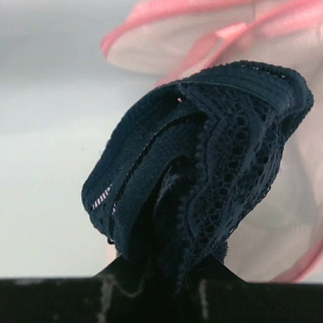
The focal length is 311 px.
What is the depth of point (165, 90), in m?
0.09
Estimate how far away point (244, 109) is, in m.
0.08
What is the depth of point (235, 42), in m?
0.27
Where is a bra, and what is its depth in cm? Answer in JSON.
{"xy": [203, 151], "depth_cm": 7.7}
